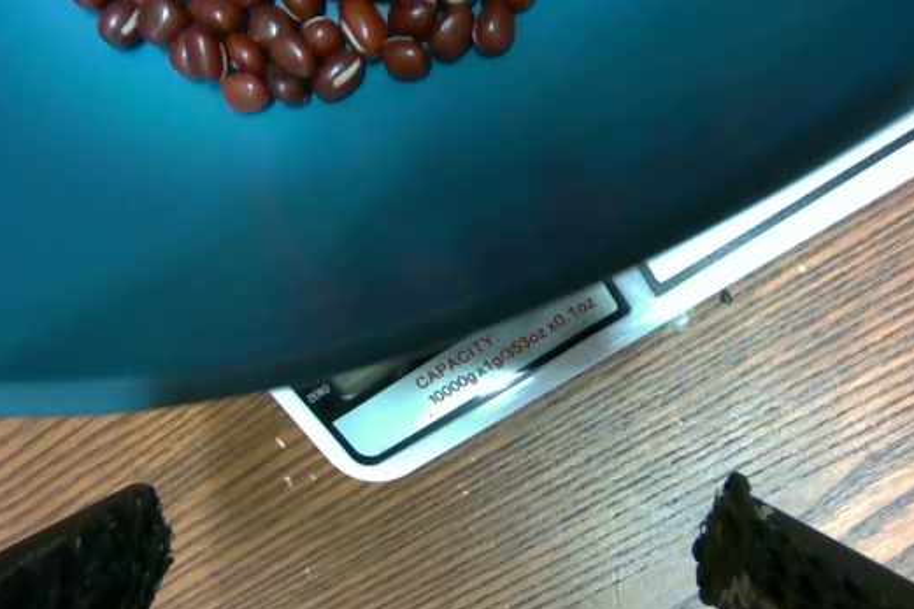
The approach depth from the fingertips to the small white square kitchen scale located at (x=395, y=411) is about 3 cm.
The side-to-side move that centers the gripper on the small white square kitchen scale is 1 cm to the left.
